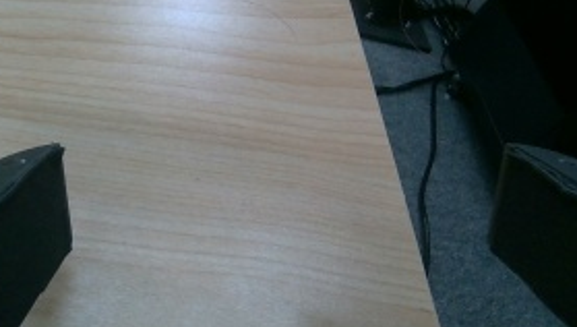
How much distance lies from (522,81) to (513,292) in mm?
484

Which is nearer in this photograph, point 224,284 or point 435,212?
point 224,284

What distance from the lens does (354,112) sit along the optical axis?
0.543ft

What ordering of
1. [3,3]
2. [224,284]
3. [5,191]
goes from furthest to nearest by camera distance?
[3,3]
[224,284]
[5,191]

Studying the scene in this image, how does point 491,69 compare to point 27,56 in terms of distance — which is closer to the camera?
point 27,56

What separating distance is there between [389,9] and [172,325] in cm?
145.9

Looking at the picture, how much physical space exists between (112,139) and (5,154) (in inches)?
1.08

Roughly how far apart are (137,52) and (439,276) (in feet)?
3.169

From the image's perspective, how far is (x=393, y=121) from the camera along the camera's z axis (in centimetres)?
123.0

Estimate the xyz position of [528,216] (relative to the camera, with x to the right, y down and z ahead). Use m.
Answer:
(0.043, 0.009, 0.086)

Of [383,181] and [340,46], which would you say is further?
[340,46]

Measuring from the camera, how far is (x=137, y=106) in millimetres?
132

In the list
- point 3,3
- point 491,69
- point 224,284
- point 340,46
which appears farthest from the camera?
point 491,69

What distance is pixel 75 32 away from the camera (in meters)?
0.140

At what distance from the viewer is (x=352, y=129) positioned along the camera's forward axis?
0.526ft

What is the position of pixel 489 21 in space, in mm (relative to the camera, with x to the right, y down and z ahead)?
(541, -386, 1252)

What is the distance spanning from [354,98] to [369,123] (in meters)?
0.012

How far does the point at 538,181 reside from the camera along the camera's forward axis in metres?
0.083

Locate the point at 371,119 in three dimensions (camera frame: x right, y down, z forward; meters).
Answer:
(0.030, -0.016, 0.167)

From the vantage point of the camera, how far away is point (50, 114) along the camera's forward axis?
12.0 centimetres

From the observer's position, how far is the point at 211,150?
13.4 centimetres

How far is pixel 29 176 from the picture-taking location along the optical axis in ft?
0.228
